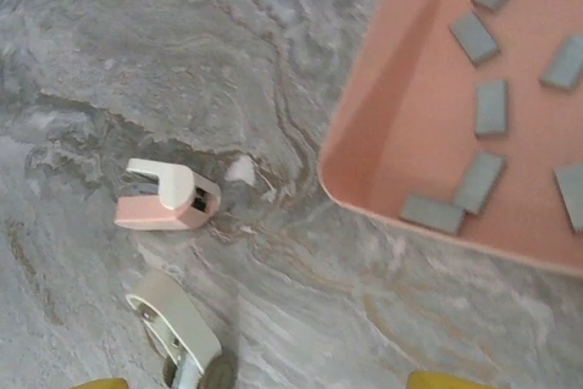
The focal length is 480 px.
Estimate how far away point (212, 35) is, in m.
0.328
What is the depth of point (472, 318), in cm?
19.5
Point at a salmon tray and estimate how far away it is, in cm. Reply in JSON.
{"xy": [377, 107], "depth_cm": 22.4}
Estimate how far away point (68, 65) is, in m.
0.412
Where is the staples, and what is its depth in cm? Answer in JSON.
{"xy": [492, 107], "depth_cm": 20.9}
